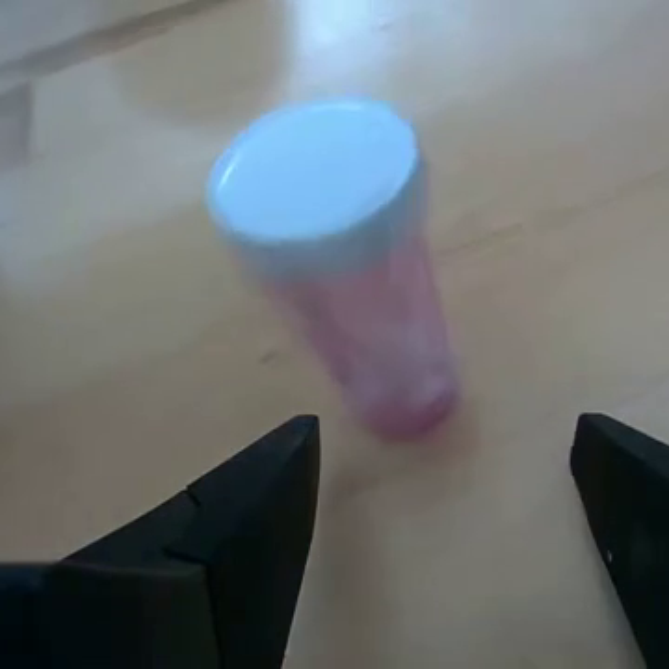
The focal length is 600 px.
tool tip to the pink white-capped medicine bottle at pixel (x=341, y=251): 53 millimeters
